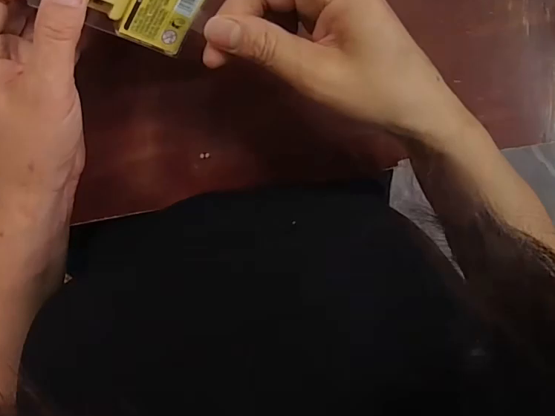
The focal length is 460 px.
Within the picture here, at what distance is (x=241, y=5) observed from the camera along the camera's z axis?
0.217 meters

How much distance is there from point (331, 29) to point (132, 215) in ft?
0.761

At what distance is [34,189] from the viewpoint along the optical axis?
210mm

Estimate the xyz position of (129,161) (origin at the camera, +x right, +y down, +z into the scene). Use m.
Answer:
(-0.115, -0.037, 0.346)

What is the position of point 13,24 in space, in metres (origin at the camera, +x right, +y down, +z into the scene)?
(-0.145, -0.107, 0.213)

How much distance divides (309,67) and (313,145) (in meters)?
0.189

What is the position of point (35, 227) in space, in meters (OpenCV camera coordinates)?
(-0.131, 0.011, 0.225)

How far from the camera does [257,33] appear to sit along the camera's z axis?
209 millimetres

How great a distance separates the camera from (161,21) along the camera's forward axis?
8.63 inches

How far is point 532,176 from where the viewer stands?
1179mm

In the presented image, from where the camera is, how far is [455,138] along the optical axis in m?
0.234

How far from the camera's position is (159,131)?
1.123 ft

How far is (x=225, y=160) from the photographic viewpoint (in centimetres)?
36.8

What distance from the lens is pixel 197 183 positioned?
1.203 ft
